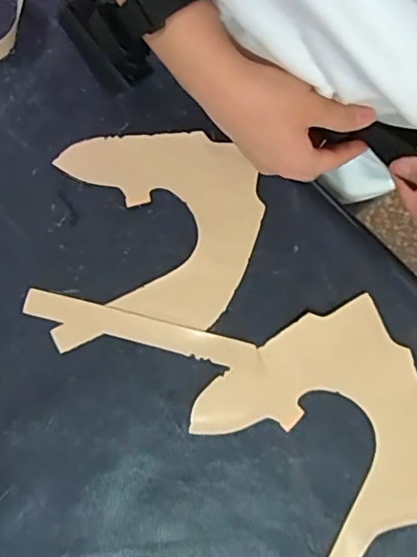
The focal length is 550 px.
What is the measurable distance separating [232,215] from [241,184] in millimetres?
25

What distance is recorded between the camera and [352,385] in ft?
1.404

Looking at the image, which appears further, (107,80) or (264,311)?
(264,311)

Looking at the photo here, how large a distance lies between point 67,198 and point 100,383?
0.469 feet

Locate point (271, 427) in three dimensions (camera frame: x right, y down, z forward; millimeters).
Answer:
(44, 103, 427)

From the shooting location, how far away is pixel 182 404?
0.425 m

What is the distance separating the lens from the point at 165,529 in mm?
421

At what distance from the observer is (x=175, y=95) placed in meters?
0.431

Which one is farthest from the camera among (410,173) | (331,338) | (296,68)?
(331,338)

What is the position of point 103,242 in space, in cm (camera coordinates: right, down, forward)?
(-8.3, -2.9, 42.7)

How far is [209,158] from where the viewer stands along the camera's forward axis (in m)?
0.431

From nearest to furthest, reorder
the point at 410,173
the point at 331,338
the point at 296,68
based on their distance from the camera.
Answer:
the point at 296,68 < the point at 410,173 < the point at 331,338

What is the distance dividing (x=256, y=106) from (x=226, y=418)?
22.5cm

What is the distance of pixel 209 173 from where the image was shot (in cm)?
43.1

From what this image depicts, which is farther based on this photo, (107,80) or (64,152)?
(64,152)

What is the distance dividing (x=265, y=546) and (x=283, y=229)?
0.222 m

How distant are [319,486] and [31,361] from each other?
0.225m

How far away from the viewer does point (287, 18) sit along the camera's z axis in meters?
0.282

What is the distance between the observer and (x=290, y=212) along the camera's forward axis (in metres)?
0.435

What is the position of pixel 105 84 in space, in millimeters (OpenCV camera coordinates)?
(-70, -133, 356)

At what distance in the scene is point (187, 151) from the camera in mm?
430

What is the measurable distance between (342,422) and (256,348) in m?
0.079

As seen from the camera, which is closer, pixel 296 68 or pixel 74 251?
pixel 296 68
